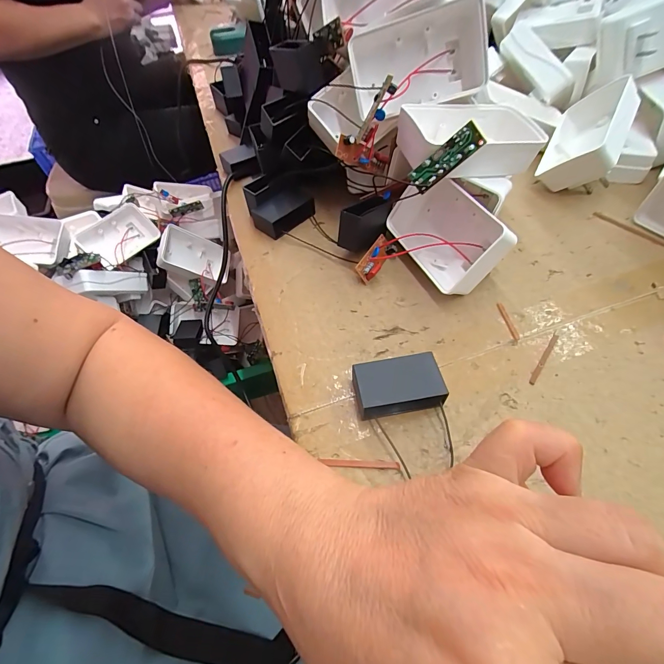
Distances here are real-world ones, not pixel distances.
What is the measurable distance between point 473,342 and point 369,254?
0.100 meters

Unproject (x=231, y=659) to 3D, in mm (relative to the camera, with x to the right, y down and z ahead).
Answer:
(-83, 271, 291)

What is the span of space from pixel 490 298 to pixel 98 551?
1.119ft

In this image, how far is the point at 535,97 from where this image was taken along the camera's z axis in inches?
14.53

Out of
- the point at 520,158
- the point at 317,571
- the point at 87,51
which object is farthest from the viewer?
the point at 87,51

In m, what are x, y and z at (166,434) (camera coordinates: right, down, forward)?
(-0.082, 0.050, 0.174)

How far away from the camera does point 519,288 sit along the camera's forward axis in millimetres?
257

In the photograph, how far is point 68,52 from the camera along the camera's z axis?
691 mm

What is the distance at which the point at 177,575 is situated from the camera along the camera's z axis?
32.1cm

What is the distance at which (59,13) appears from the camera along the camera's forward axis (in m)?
0.632

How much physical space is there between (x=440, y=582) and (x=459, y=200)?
232mm

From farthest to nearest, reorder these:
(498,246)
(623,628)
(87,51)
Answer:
(87,51), (498,246), (623,628)

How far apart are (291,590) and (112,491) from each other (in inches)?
10.03

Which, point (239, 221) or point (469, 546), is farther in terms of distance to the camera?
point (239, 221)

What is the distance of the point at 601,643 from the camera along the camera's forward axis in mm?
82

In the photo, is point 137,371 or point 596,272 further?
point 596,272

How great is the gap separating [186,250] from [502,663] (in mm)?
510

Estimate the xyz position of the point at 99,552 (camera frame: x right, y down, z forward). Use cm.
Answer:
(-17.2, 16.3, 25.9)

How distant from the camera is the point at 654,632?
0.079 m

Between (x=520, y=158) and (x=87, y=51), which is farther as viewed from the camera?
(x=87, y=51)

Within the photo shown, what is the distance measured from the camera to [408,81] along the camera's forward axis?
0.815 ft

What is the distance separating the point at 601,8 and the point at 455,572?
56.5cm

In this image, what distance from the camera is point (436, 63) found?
0.851 ft
